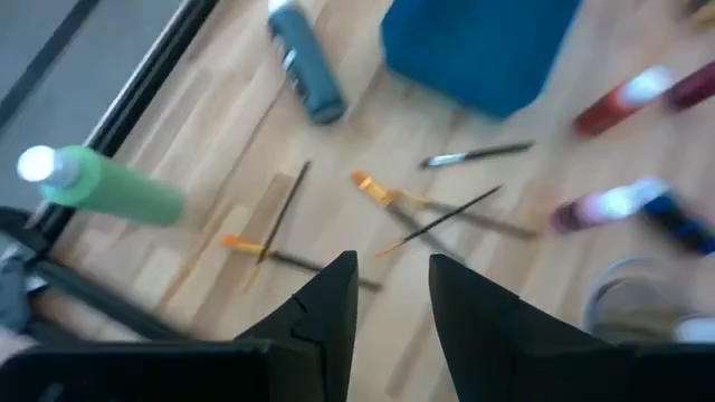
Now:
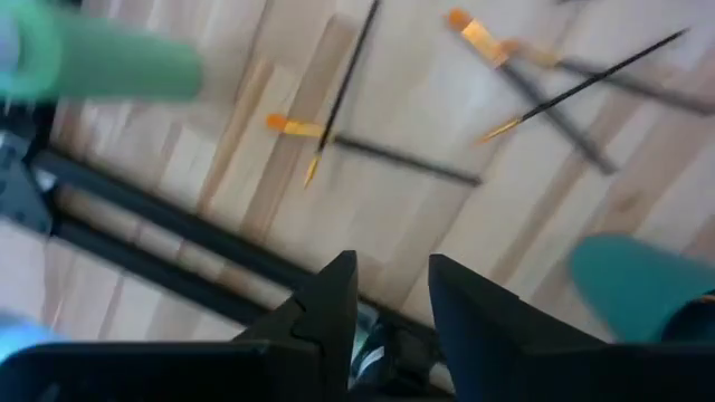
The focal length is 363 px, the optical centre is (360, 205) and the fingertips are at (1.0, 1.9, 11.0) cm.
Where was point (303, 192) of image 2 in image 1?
[243, 296]
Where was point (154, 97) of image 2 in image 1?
[145, 219]
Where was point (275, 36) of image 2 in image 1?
[236, 186]
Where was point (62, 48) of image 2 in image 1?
[100, 178]
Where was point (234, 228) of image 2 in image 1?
[183, 328]
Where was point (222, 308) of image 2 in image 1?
out of view
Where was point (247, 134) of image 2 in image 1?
[205, 252]
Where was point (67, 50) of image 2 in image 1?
[102, 180]
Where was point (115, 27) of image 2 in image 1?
[132, 172]
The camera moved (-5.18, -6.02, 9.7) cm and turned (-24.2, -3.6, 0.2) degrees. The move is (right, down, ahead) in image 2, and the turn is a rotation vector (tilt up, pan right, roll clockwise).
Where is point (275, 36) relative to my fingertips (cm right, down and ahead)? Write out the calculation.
In image 1: (236, 186)
Lens distortion: small
Corrected for the turn = (236, 186) rotated by (24.2, 3.6, -0.2) degrees = (248, 21)
Shift in x = 248 − 275 = -27 px
Pixels from centre = 248 − 360 = -112 px
Depth = (focal length × move right − pixels from centre × move ahead) ÷ shift = (363 × (-5.18) − (-112) × 9.7) ÷ (-27) = (-1880.34 − (-1086.4)) ÷ (-27) = -793.94 ÷ (-27) = 29.4 cm
Right of the camera ≈ -7.0 cm
Down from the camera ≈ -13.8 cm
From the fingertips = (right, down, depth) − fingertips = (-7.0, -13.8, 29.4) − (1.0, 1.9, 11.0) = (-8.0, -15.7, 18.4) cm
Is that point where the fingertips would close? no
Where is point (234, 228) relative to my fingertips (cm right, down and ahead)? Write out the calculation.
In image 1: (183, 328)
Lens distortion: small
Corrected for the turn = (183, 328) rotated by (24.2, 3.6, -0.2) degrees = (218, 170)
Shift in y = 170 − 228 = -58 px
Pixels from centre = 170 − 205 = -35 px
Depth = (focal length × move down − pixels from centre × move ahead) ÷ shift = (363 × (-6.02) − (-35) × 9.7) ÷ (-58) = (-2185.26 − (-339.5)) ÷ (-58) = -1845.76 ÷ (-58) = 31.8 cm
Right of the camera = (x − centre x) × depth ÷ focal length = (234 − 360) × 31.8 ÷ 363 = -11.0 cm
Down from the camera = (y − centre y) × depth ÷ focal length = (228 − 205) × 31.8 ÷ 363 = 2.0 cm
From the fingertips = (right, down, depth) − fingertips = (-11.0, 2.0, 31.8) − (1.0, 1.9, 11.0) = (-12.0, 0.1, 20.8) cm
Is that point where the fingertips would close? no
